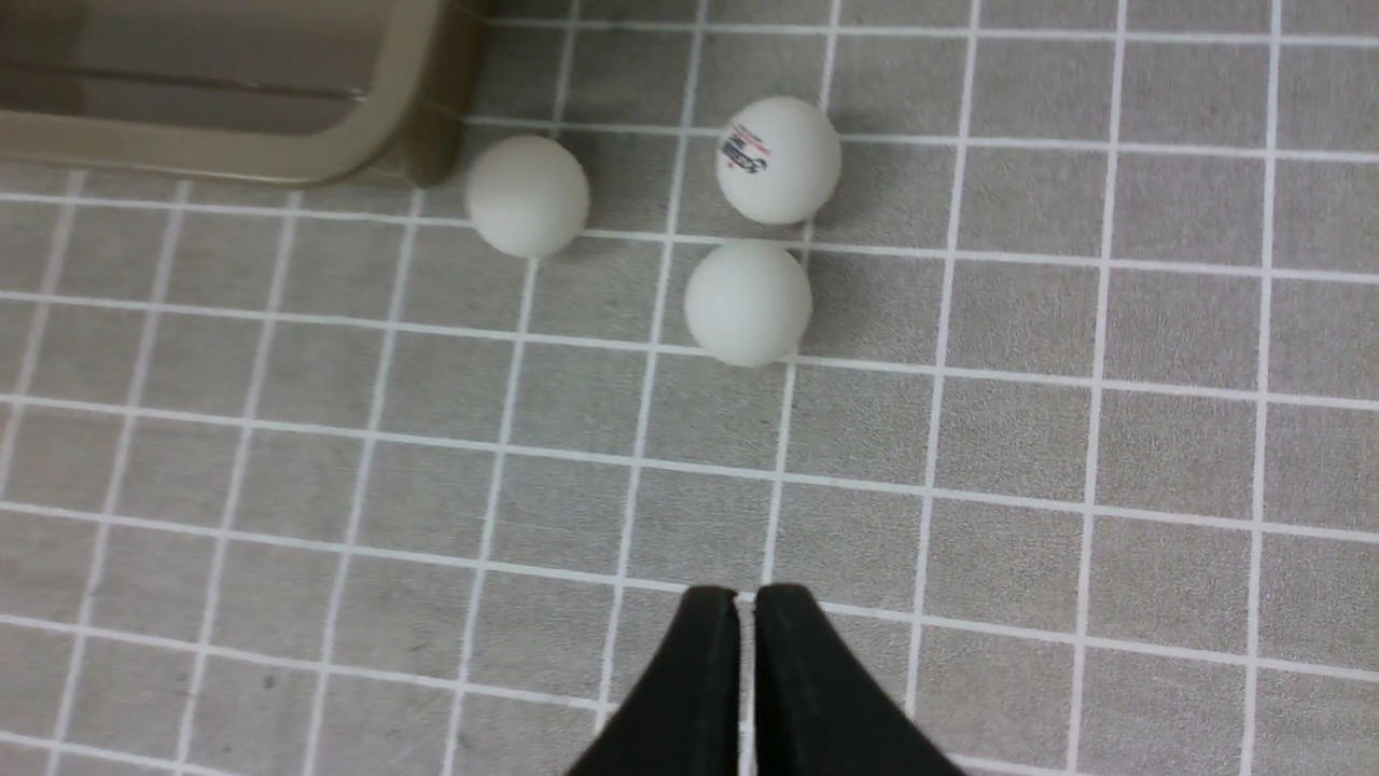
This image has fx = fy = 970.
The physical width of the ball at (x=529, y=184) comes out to 4 centimetres.
